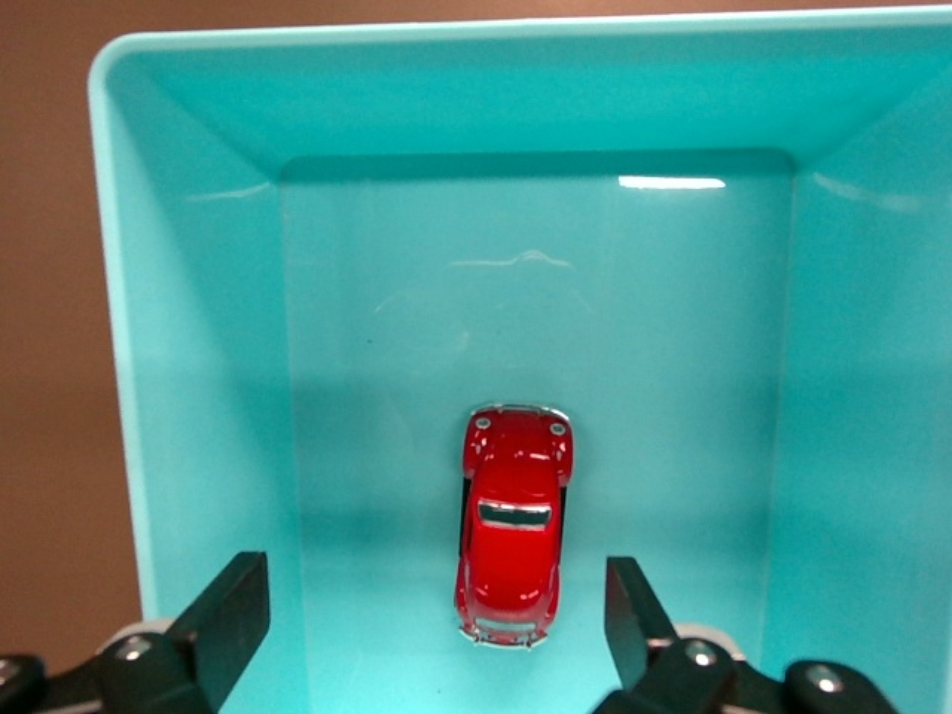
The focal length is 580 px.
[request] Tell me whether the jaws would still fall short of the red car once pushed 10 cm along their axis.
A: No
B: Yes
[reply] A
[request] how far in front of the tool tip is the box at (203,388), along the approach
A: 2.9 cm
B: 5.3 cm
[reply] B
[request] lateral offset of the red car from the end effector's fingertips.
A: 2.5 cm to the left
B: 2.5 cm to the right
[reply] B
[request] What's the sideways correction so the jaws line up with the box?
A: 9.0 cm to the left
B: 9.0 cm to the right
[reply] A
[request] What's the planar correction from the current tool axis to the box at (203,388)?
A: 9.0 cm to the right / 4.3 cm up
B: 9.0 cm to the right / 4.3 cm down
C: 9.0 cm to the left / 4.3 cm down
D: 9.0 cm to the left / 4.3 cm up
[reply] D
